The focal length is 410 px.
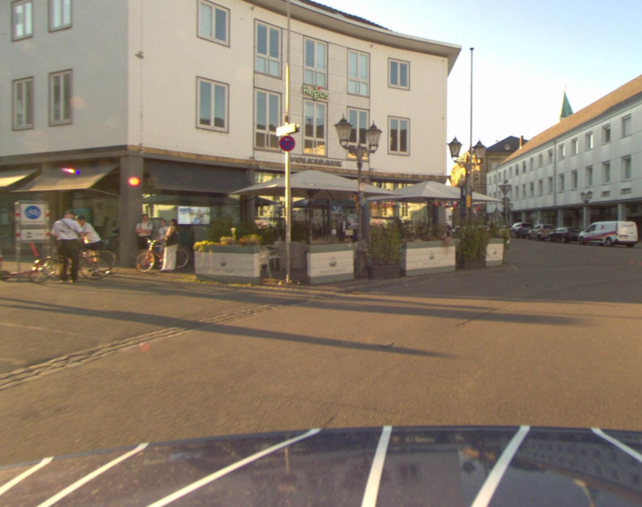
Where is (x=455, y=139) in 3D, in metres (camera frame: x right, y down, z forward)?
(4.53, -3.76, 12.65)

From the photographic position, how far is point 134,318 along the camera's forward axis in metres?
7.94

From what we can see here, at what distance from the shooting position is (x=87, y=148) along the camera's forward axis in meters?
15.8

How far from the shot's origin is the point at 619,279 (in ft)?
33.8

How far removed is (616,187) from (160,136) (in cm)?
3590

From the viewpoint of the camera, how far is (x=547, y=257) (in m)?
17.9

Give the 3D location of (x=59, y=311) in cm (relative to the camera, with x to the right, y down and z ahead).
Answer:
(-474, 104, 869)

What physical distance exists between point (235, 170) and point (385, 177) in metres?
7.53

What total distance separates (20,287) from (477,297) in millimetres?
11620

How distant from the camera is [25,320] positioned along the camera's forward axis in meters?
8.00

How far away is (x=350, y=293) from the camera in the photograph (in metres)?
9.98

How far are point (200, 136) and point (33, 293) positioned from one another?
7.96 m

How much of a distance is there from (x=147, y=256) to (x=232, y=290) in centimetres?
407

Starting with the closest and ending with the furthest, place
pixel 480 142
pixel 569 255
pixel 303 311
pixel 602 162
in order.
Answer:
pixel 303 311 < pixel 480 142 < pixel 569 255 < pixel 602 162

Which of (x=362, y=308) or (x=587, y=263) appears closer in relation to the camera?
(x=362, y=308)

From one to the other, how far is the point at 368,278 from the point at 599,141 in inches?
1413

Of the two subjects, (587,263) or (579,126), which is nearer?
(587,263)

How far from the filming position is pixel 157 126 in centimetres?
1539

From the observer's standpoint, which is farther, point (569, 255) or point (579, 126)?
point (579, 126)

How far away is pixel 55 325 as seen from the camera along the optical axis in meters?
7.56

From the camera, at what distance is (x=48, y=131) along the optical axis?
55.4ft

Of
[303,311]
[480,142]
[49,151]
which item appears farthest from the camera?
[49,151]

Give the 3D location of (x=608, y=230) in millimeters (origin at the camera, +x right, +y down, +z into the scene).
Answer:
(20057, -1565, 25212)
